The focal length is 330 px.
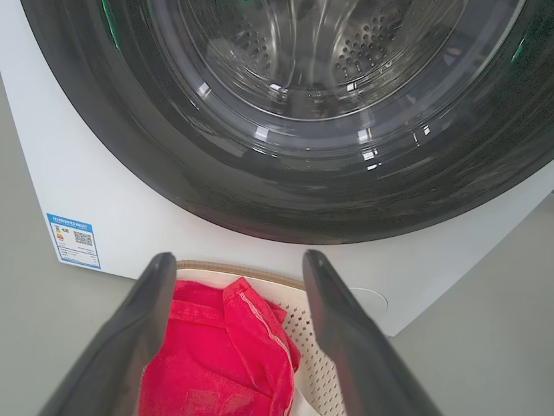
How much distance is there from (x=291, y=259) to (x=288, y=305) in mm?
70

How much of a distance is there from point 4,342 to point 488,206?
0.67 meters

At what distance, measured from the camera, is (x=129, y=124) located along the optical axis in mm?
302

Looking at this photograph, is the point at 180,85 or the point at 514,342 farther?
the point at 514,342

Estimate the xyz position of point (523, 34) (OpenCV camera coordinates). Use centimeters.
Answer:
(18.7, -13.2, 25.9)

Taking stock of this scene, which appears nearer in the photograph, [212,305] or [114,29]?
[114,29]

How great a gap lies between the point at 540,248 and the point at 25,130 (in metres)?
1.20

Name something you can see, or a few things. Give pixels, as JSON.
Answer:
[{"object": "clear glass bowl", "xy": [319, 55]}]

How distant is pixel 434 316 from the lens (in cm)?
67.9

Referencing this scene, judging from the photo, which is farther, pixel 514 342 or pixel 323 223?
pixel 514 342

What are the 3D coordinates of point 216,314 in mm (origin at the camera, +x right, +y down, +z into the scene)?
(-78, 140, 421)

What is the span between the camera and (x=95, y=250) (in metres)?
0.49

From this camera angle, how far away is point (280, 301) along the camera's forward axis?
1.558 ft

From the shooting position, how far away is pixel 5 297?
472mm

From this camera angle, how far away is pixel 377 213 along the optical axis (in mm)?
349

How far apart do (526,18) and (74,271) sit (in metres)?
0.66

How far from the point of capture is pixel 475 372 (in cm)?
60.7

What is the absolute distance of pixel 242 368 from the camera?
1.303 feet
